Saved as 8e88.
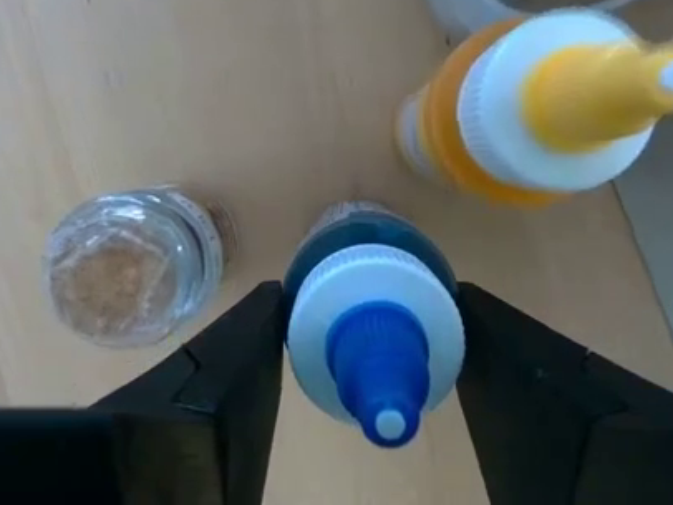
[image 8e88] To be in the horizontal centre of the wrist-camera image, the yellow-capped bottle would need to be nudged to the left.
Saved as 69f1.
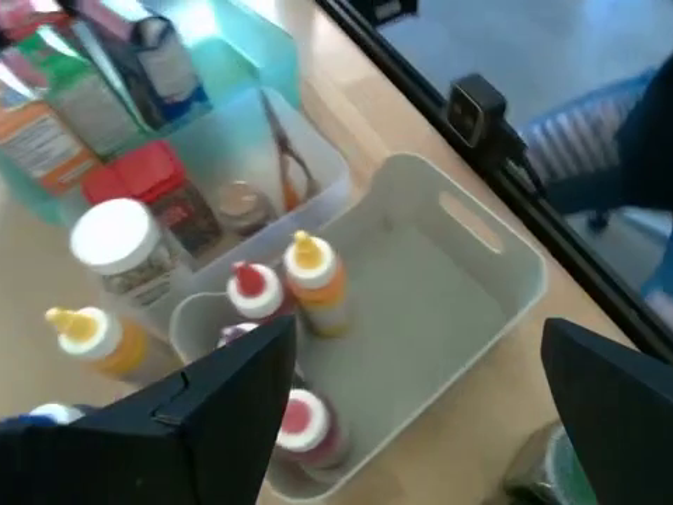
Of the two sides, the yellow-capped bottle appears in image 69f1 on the left.
